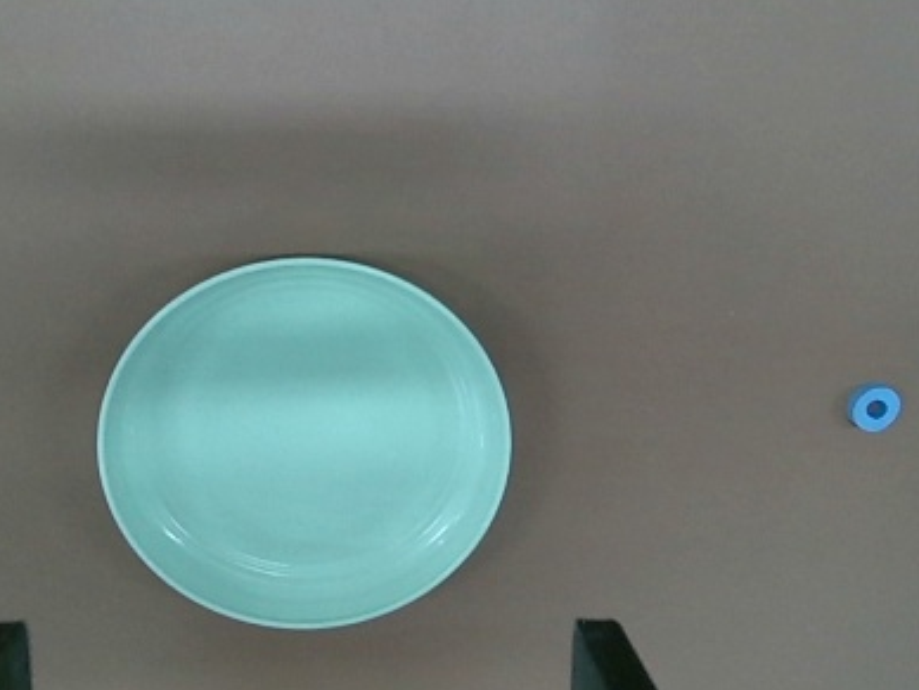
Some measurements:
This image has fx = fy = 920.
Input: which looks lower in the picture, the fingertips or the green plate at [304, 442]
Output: The fingertips.
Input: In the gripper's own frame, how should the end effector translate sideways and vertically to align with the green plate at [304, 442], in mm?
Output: Left by 19 millimeters / down by 39 millimeters.
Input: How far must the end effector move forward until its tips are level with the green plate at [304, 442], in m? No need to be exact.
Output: 0.29 meters.
